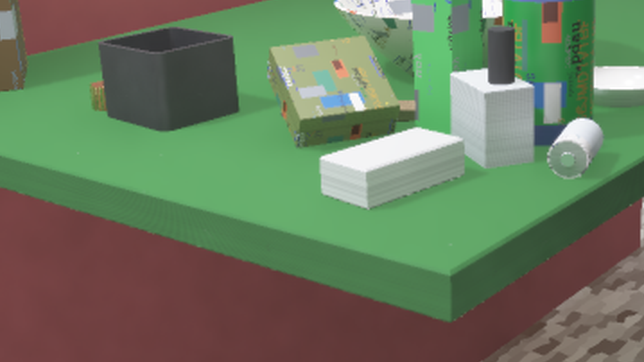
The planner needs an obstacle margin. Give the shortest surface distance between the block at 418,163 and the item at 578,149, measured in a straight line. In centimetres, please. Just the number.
5.2
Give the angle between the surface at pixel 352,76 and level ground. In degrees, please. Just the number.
31
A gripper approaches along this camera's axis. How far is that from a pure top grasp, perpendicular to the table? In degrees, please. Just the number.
71
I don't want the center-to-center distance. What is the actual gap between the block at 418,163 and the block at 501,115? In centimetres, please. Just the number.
2.0
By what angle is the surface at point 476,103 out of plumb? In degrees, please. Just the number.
0
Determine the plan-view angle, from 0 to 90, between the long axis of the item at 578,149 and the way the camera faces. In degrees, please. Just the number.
25
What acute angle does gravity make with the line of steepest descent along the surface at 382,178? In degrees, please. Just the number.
0
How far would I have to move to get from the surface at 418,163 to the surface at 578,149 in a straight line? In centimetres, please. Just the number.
10.0
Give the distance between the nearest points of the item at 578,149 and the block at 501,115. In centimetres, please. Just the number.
1.6
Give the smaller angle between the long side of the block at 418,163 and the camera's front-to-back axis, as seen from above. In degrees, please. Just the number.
51
